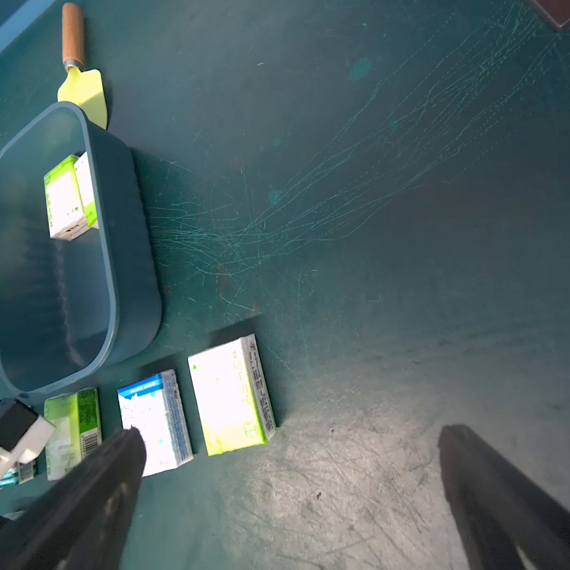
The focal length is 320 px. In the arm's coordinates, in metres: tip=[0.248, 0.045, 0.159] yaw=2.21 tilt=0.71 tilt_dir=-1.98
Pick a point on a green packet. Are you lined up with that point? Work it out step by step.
Green packet: pixel (72, 429)
Where the gripper would land if it went straight down: (369, 374)
Gap right in the picture: about -0.282 m
Gap up in the picture: about -0.064 m
Picture right, in the arm's axes = (cos(yaw), sin(yaw)) = (cos(2.21), sin(2.21)) = (-0.597, 0.803)
Picture up, in the arm's axes = (-sin(yaw), cos(yaw)) = (-0.803, -0.597)
Move = gap right * picture right + gap up * picture up = -0.282 * (-0.597, 0.803) + (-0.064) * (-0.803, -0.597) = (0.220, -0.188) m
New position = tip + move = (0.248, 0.045) + (0.220, -0.188) = (0.468, -0.143) m
Length of the move = sqrt(0.220^2 + (-0.188)^2) = 0.289 m
Lined up (within 0.02 m)? 0.289 >= 0.02, so no
